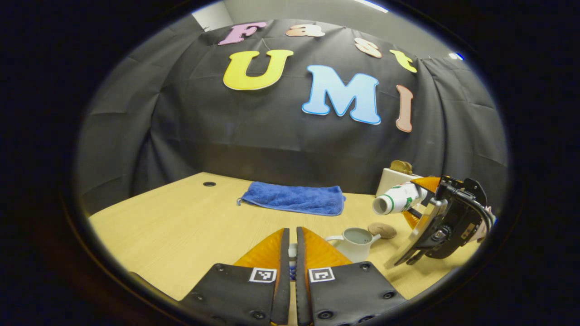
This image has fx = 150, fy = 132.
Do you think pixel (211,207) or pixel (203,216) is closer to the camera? pixel (203,216)
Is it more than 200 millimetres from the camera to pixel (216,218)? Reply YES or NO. YES
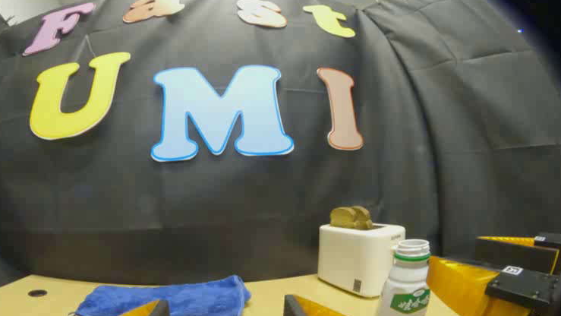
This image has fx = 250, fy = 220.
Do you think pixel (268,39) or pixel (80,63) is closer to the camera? pixel (80,63)
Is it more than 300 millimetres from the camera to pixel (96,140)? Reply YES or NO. YES
